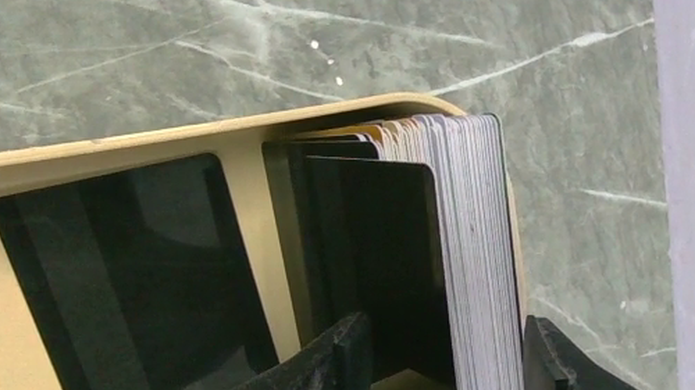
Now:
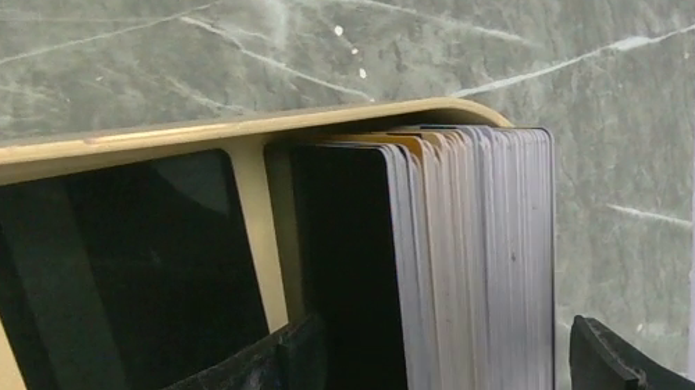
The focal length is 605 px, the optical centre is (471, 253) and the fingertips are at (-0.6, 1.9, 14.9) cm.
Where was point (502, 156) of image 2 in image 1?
[454, 138]
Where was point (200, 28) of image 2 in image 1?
[193, 50]
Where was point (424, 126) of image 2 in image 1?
[387, 119]
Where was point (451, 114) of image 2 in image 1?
[412, 108]
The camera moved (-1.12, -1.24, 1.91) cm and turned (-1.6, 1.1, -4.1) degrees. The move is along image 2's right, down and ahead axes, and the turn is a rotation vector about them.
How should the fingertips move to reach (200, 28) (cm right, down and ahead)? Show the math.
In image 1: (193, 50)
Lens distortion: small
With the camera's turn undone = (193, 50) rotated by (1.6, -1.1, 4.1) degrees = (192, 9)
Parallax in y = 9 - 28 = -19 px
Pixels from centre = 9 - 253 = -244 px
Depth = (focal length * move down - pixels from centre * move ahead) / parallax = (605 * (-1.24) - (-244) * 1.91) / (-19) = (-750.2 - (-466.04)) / (-19) = -284.16 / (-19) = 15.0 cm
Right of the camera = (x - centre x) * depth / focal length = (200 - 471) * 15.0 / 605 = -6.7 cm
Down from the camera = (y - centre y) * depth / focal length = (28 - 253) * 15.0 / 605 = -5.6 cm
Offset = (right, down, depth) - fingertips = (-6.7, -5.6, 15.0) - (-0.6, 1.9, 14.9) = (-6.1, -7.5, 0.1) cm
Would closing now pinch that exact spot? no
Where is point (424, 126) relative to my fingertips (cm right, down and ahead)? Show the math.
In image 1: (387, 119)
Lens distortion: small
With the camera's turn undone = (387, 119) rotated by (1.6, -1.1, 4.1) degrees = (385, 95)
Parallax in x = 385 - 424 = -39 px
Pixels from centre = 385 - 471 = -86 px
Depth = (focal length * move right - pixels from centre * move ahead) / parallax = (605 * (-1.12) - (-86) * 1.91) / (-39) = (-677.6 - (-164.26)) / (-39) = -513.34 / (-39) = 13.2 cm
Right of the camera = (x - centre x) * depth / focal length = (424 - 471) * 13.2 / 605 = -1.0 cm
Down from the camera = (y - centre y) * depth / focal length = (126 - 253) * 13.2 / 605 = -2.8 cm
Offset = (right, down, depth) - fingertips = (-1.0, -2.8, 13.2) - (-0.6, 1.9, 14.9) = (-0.4, -4.7, -1.7) cm
Would closing now pinch that exact spot? no
